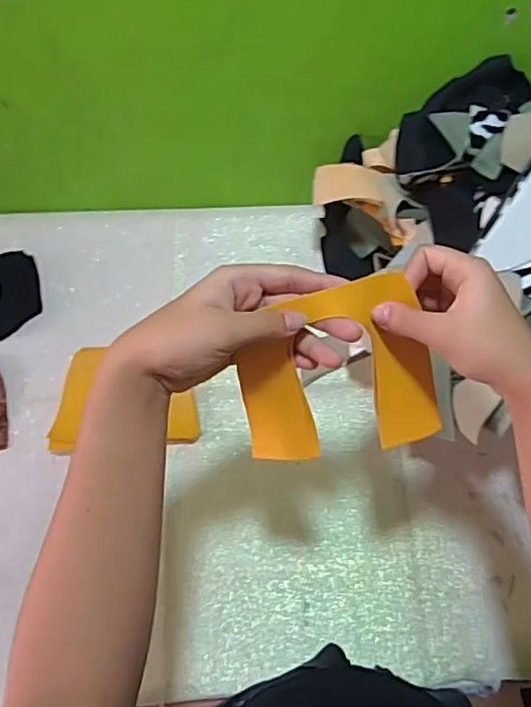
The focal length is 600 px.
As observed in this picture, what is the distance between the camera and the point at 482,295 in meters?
0.352

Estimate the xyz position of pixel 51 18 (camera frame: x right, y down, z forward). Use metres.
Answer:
(-0.207, -0.331, 0.632)

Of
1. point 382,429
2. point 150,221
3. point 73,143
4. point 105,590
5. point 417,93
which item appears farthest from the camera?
point 150,221

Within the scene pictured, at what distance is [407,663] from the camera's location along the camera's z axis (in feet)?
1.855

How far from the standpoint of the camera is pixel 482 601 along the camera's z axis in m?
0.582

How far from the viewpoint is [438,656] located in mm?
564

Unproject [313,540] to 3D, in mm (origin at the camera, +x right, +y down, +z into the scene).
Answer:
(53, 197, 626)

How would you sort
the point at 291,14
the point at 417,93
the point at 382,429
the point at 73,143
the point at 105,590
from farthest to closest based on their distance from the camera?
the point at 73,143 → the point at 417,93 → the point at 291,14 → the point at 382,429 → the point at 105,590

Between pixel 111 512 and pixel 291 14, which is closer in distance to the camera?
pixel 111 512

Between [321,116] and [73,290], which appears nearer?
[321,116]

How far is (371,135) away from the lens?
727mm

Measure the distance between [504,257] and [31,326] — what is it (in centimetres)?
56.4

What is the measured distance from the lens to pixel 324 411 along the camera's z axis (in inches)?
27.49

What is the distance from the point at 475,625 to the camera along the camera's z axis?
57.3cm

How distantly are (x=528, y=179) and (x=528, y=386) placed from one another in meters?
0.304

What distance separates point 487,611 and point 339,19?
2.021ft

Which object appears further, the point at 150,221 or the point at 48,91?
the point at 150,221

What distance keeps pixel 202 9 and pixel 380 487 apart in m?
0.521

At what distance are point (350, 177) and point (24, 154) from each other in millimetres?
406

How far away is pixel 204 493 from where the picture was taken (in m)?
0.656

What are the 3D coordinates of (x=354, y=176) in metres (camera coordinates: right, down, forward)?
(0.105, -0.202, 0.686)

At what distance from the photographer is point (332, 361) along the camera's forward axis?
38.1cm

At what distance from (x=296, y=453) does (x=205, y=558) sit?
10.19 inches
